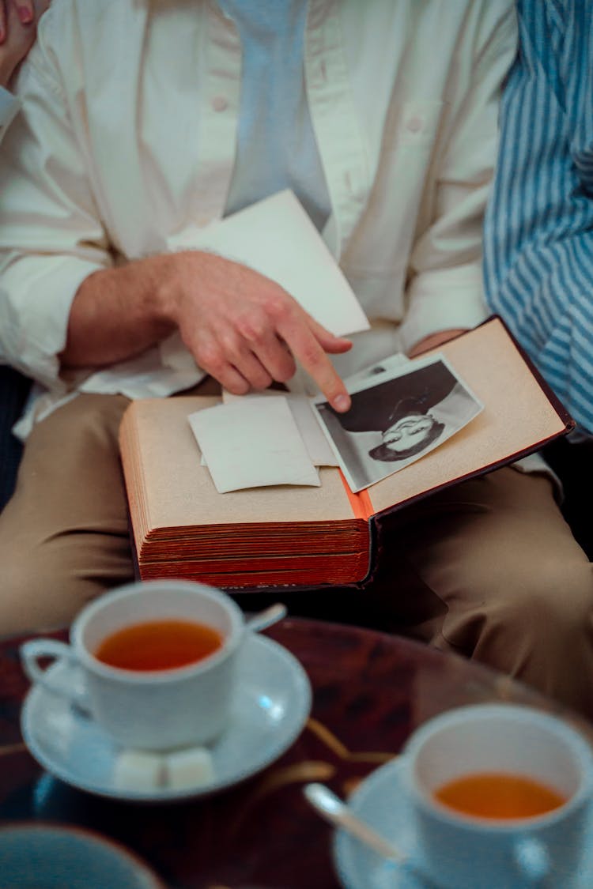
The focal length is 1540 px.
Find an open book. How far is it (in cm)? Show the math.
Pixel: (326, 509)
Opposite edges: (134, 537), (561, 405)
Apparent size = sqrt((561 - 134)^2 + (537 - 405)^2) = 447 px
Physical size ≈ 32.7 cm
Distance from the camera = focal length * physical size / apparent size = 1540 * 32.7 / 447 = 112.7 cm
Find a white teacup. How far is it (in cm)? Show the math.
Pixel: (152, 689)
Opposite edges: (22, 662), (236, 669)
Apparent size = sqrt((236 - 22)^2 + (669 - 662)^2) = 214 px
Physical size ≈ 11.2 cm
Distance from the camera = focal length * physical size / apparent size = 1540 * 11.2 / 214 = 80.6 cm
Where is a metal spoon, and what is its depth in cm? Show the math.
Pixel: (350, 822)
Opposite edges: (305, 786), (406, 861)
Apparent size = sqrt((406 - 305)^2 + (861 - 786)^2) = 126 px
Physical size ≈ 6.4 cm
Distance from the camera = focal length * physical size / apparent size = 1540 * 6.4 / 126 = 78.2 cm
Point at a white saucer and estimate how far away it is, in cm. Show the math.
Pixel: (231, 755)
Opposite edges: (31, 753), (308, 705)
Apparent size = sqrt((308 - 31)^2 + (753 - 705)^2) = 281 px
Physical size ≈ 15.4 cm
Distance from the camera = focal length * physical size / apparent size = 1540 * 15.4 / 281 = 84.4 cm
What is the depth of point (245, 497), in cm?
113.5
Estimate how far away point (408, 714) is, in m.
0.88
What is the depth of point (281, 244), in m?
1.38
